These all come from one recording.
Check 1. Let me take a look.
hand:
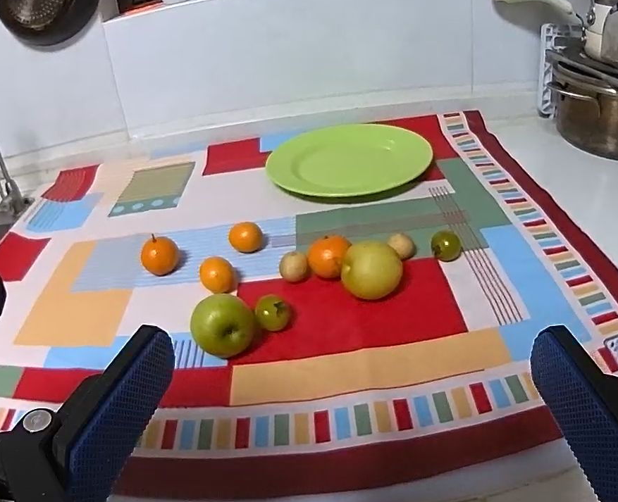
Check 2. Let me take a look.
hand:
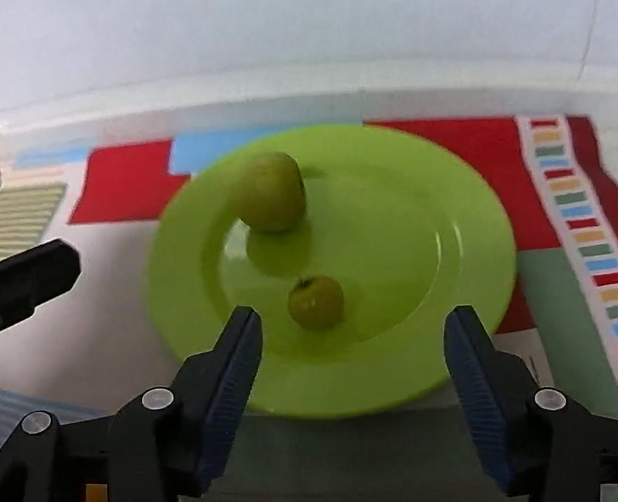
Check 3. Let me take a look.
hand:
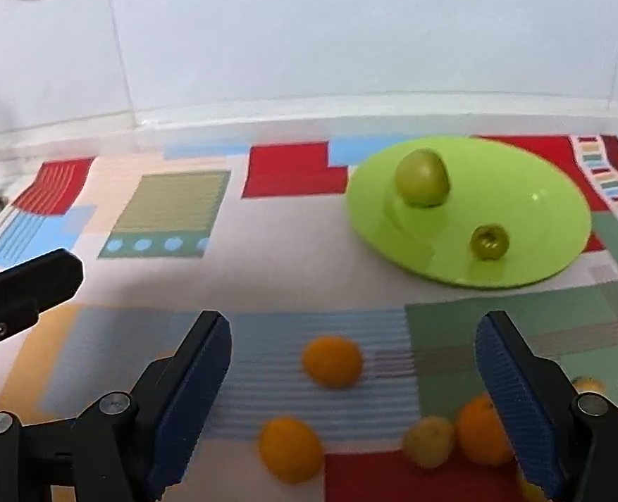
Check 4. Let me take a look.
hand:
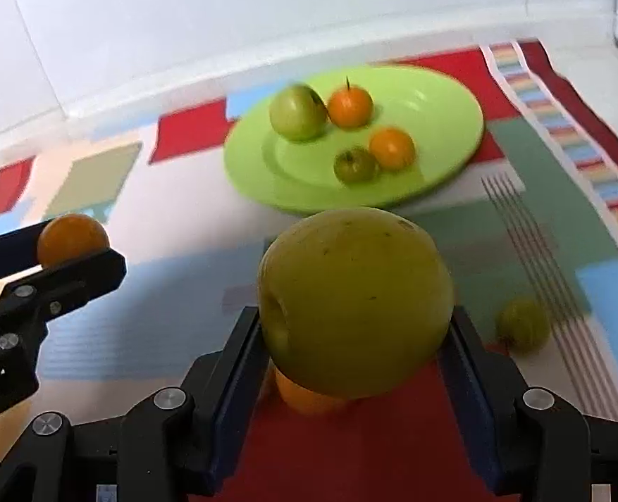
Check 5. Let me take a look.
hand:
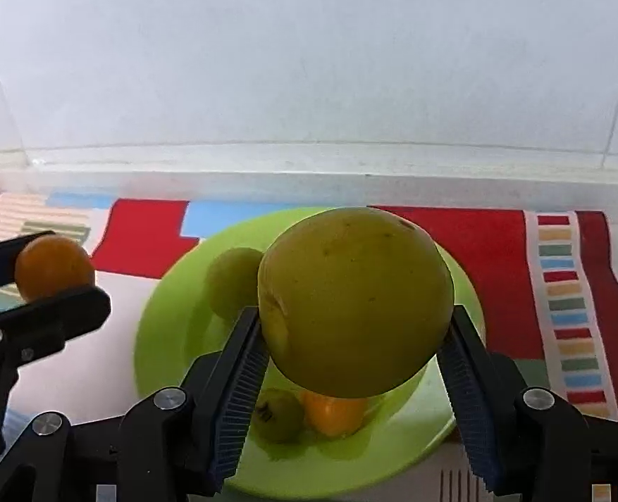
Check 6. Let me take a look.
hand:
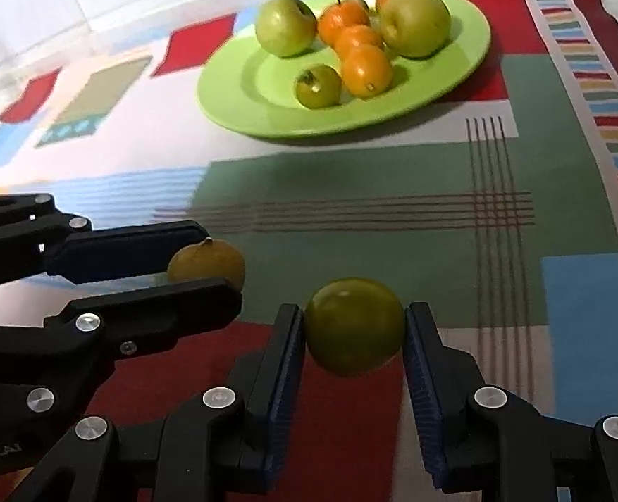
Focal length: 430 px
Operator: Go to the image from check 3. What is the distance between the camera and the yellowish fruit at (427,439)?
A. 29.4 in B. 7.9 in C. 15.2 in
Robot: B
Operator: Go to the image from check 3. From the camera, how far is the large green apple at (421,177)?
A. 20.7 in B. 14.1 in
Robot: B
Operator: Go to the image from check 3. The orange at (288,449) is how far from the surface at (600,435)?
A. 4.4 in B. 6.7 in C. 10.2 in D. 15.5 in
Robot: B
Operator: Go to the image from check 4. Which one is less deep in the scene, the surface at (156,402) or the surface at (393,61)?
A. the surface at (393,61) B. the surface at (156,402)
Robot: B
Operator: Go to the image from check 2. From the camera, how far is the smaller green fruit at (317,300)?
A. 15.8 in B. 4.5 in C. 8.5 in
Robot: C
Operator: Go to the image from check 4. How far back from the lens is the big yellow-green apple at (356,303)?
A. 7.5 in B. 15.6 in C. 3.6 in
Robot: C
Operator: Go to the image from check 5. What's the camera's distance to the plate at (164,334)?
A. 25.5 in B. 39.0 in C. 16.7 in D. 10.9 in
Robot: D
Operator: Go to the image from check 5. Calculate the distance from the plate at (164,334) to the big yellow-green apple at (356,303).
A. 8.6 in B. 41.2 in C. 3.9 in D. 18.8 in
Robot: A
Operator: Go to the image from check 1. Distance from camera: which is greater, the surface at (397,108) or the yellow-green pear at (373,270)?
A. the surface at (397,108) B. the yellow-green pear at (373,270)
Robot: A
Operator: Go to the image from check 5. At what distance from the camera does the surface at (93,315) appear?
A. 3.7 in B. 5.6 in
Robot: B
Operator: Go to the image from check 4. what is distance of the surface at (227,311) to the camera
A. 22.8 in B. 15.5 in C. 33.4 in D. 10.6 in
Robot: D
